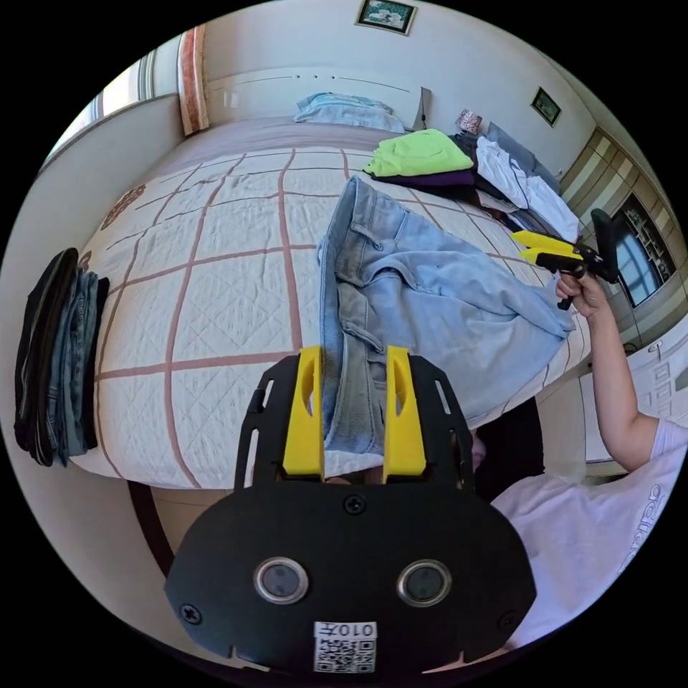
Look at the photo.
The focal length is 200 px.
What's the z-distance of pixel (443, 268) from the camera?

13.1 inches

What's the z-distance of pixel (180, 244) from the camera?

12.9 inches

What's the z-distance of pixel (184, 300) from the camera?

11.1 inches

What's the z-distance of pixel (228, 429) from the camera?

9.3 inches

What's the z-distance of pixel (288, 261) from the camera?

13.3 inches

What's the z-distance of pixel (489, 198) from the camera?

20.8 inches

